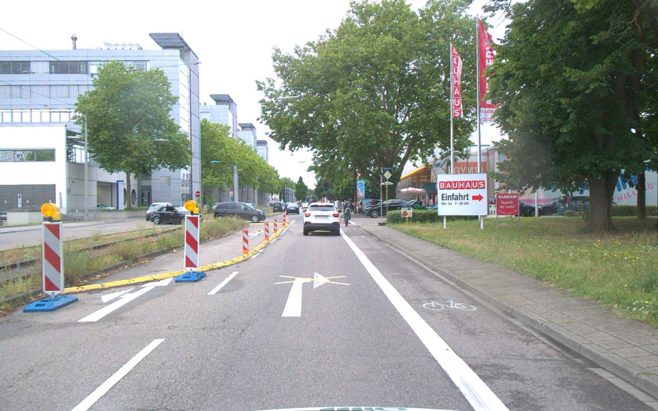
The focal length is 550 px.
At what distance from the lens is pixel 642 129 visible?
2887 cm

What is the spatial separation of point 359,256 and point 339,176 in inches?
1603

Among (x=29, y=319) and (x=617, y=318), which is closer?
(x=617, y=318)

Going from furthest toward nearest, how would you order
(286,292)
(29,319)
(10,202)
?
(10,202) > (286,292) > (29,319)

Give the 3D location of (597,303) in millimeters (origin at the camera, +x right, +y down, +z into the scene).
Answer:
(3632, 1337, 7631)

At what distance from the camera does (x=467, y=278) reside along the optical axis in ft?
35.5

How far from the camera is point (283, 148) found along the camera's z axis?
55286 mm

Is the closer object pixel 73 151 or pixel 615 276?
pixel 615 276

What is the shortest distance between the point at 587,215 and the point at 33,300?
827 inches

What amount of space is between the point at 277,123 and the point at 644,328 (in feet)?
166

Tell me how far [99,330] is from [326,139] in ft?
158

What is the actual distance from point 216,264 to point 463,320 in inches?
326

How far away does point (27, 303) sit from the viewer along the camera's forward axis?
880 cm

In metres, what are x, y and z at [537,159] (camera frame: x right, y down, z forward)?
(7.86, -1.59, 21.44)

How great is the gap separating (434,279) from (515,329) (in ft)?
14.5

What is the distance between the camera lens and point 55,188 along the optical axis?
210 feet

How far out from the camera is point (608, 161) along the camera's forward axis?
20.4 metres

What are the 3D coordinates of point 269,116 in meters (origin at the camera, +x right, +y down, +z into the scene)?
(-6.49, -8.13, 55.40)

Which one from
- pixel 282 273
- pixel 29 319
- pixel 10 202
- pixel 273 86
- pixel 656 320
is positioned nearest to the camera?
pixel 656 320

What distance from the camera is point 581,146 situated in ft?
71.2

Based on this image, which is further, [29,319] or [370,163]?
[370,163]

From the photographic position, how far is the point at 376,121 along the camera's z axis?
4850 centimetres

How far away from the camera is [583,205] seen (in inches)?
928
